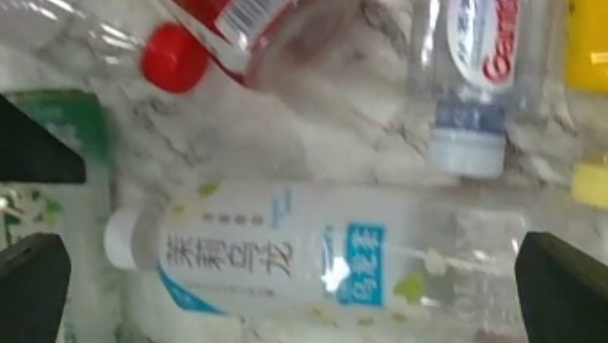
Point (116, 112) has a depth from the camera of forty-two centimetres.
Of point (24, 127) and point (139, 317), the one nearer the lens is point (24, 127).
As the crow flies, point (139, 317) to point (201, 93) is twelve centimetres.
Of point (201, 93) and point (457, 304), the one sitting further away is point (201, 93).
